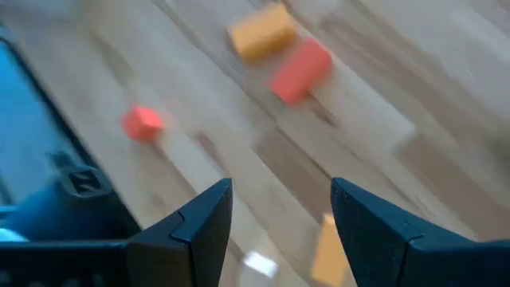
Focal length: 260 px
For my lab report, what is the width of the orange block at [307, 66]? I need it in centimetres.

The real-world width of the orange block at [307, 66] is close to 3.7 centimetres.

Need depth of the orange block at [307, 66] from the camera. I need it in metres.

The orange block at [307, 66] has a depth from the camera of 0.240 metres.

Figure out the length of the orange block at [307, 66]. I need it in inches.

Taking its longest dimension, the orange block at [307, 66] measures about 2.3 inches.

